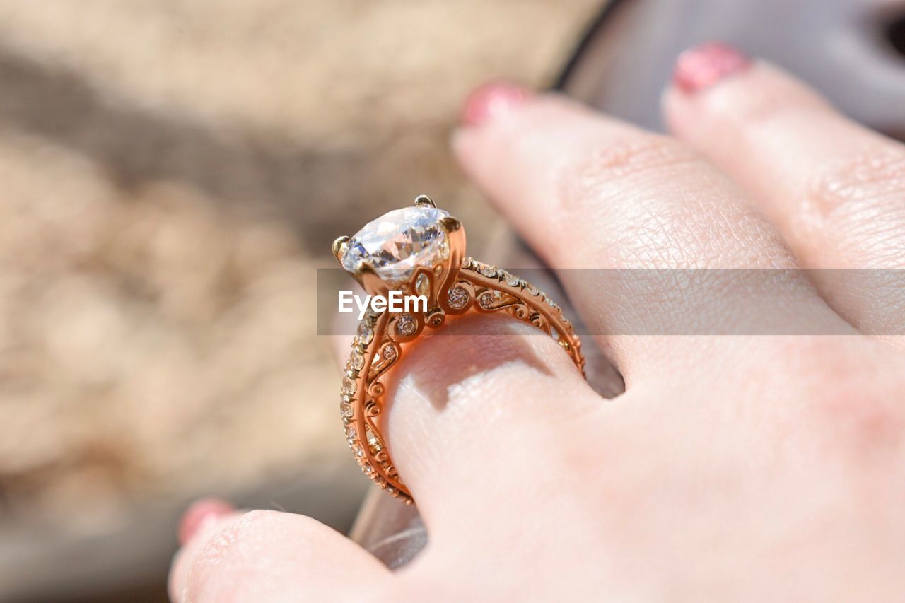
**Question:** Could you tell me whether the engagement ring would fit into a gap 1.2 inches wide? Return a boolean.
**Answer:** True

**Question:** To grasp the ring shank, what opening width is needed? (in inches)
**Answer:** I'd estimate 0.8 inches.

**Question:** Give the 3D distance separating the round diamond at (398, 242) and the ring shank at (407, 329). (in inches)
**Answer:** Approximately 0.3 inches.

